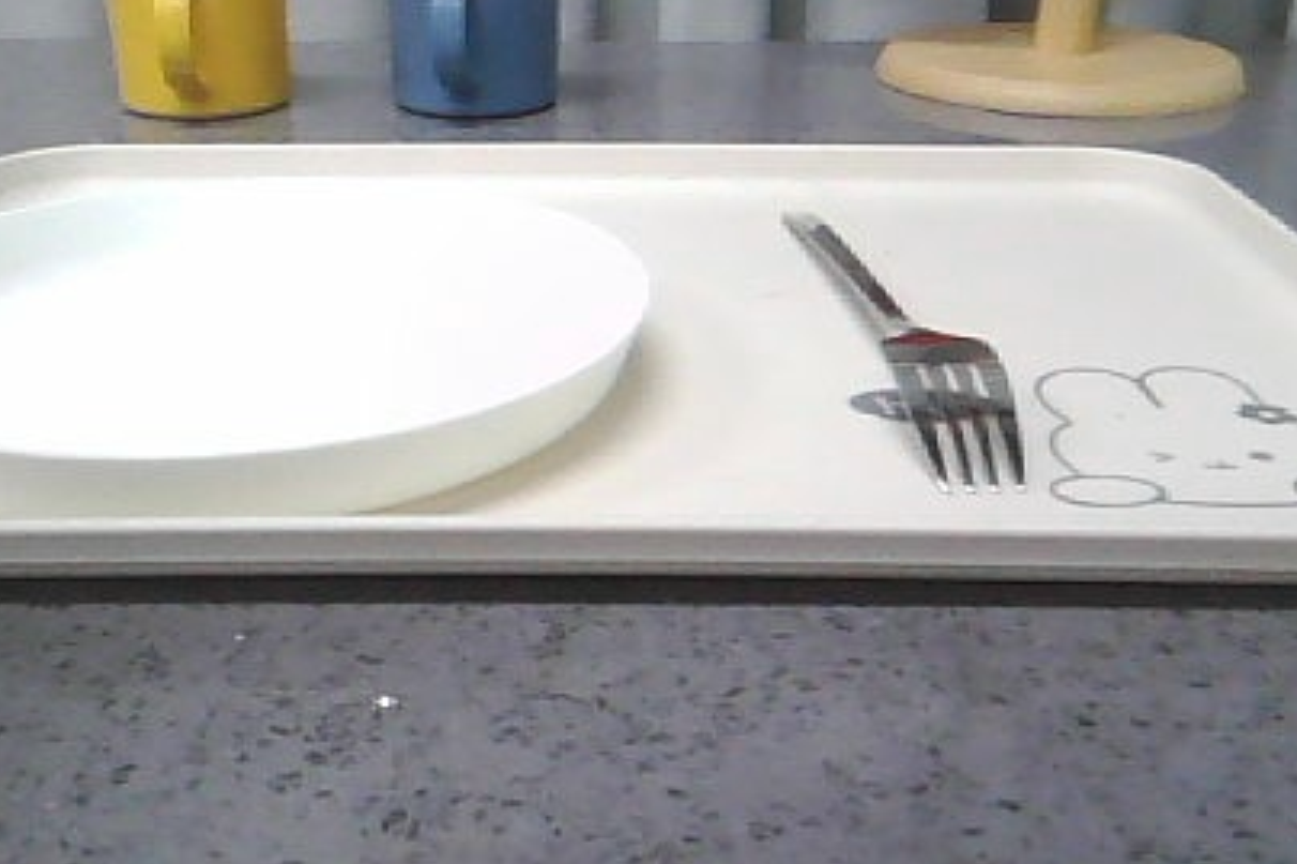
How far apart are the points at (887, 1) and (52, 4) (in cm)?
40.7
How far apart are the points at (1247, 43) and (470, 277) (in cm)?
57.5
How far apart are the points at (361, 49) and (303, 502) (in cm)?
54.6
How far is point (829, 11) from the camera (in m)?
0.788
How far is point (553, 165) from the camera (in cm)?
50.8
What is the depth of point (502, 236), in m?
0.420
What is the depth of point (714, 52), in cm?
77.4
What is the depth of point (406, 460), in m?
0.284
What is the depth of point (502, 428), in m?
0.298
